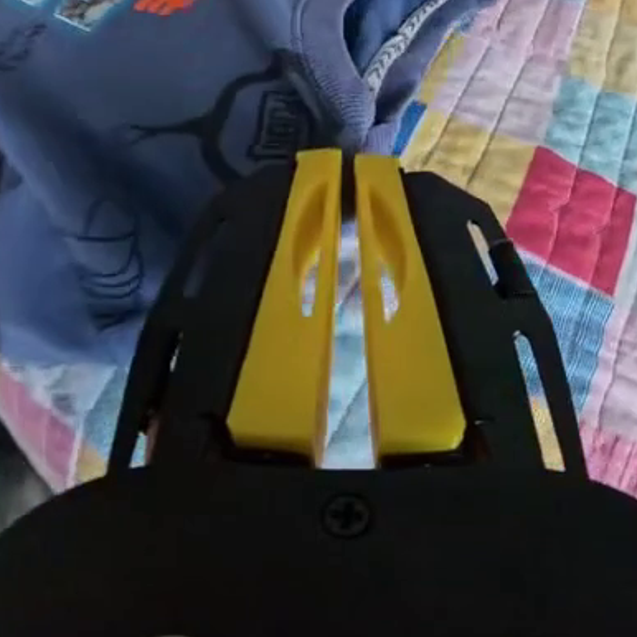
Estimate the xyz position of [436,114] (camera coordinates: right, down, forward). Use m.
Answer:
(0.069, -0.115, 0.244)

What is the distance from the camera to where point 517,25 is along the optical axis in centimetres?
24.8

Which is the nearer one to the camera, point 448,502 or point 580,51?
point 448,502

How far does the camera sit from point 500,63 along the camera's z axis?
0.805 feet

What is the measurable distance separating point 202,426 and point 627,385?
0.217 metres

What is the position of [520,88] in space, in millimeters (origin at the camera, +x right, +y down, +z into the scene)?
(126, -134, 241)

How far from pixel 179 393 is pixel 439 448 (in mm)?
39

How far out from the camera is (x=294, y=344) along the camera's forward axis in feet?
0.253

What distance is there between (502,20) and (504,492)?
0.308 m

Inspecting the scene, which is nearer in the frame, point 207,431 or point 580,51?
point 207,431

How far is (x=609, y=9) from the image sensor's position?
0.778 ft

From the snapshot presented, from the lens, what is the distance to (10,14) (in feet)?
0.970

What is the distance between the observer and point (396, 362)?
0.246 ft

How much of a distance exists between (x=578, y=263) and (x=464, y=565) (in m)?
0.211

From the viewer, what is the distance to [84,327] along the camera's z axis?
220 mm

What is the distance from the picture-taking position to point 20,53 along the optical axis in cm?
27.4

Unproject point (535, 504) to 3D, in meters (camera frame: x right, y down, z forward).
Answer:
(0.026, 0.025, 0.054)

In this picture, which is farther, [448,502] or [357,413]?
[357,413]

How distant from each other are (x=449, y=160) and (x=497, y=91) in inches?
2.43

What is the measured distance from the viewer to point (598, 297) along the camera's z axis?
0.703 feet
